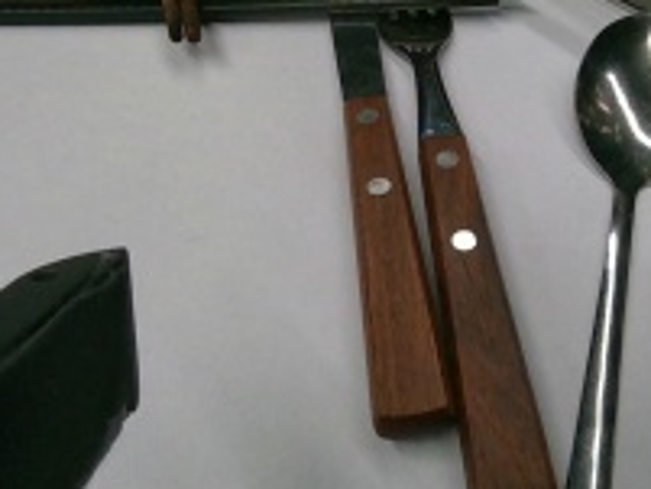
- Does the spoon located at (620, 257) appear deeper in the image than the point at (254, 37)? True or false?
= false
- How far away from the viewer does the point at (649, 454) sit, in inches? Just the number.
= 5.2
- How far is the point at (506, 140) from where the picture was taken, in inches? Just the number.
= 7.4
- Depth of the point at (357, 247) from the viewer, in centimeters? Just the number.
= 16.3
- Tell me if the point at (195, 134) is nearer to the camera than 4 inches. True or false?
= false
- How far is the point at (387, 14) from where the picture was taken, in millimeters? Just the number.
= 224
